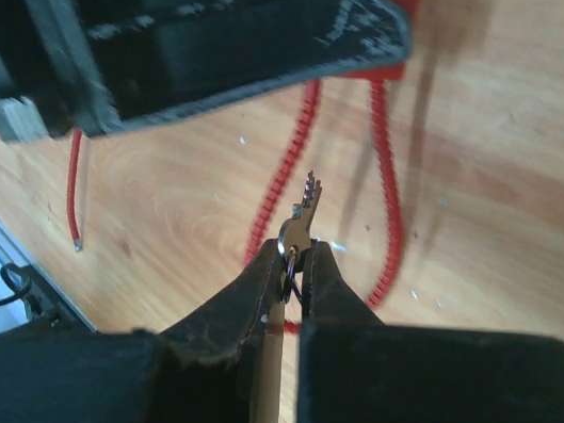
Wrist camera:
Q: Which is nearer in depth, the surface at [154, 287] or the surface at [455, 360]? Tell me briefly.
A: Closer: the surface at [455, 360]
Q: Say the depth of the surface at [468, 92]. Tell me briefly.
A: Around 142 millimeters.
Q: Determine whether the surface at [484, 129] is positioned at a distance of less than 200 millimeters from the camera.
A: yes
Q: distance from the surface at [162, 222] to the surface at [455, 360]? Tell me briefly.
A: About 277 millimeters, straight-line.
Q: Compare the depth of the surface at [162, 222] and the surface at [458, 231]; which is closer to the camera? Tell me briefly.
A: Looks like the surface at [458, 231].
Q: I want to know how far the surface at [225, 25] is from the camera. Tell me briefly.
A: 110 millimeters from the camera.
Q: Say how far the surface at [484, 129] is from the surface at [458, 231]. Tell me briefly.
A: About 37 millimeters apart.
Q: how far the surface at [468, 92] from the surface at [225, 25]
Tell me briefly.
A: Just about 80 millimeters.
